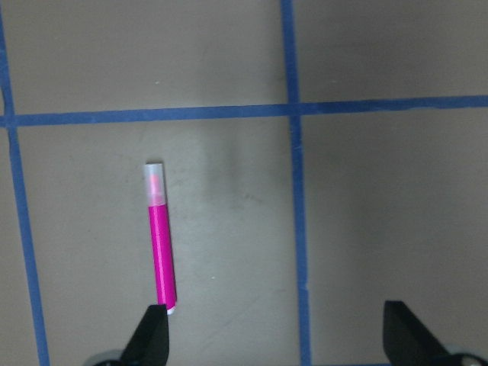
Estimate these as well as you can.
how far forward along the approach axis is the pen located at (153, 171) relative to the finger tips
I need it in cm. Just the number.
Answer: 14.6
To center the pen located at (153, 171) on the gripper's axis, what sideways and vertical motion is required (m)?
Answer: 0.092 to the left / 0.052 up
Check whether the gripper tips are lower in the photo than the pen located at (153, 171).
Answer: yes
